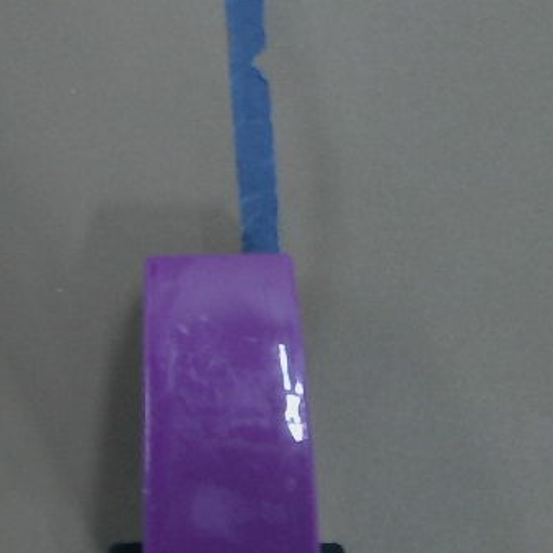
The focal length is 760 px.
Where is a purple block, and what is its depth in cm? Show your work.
Pixel: (229, 464)
Edges: (145, 410), (305, 410)
Span in pixels = 305 - 145 = 160 px
Real span ≈ 3.0 cm
Distance = focal length * real span / span in pixels = 760 * 3.0 / 160 = 14.2 cm
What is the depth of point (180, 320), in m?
0.150
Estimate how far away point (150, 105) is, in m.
0.191
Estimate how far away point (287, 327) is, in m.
0.149
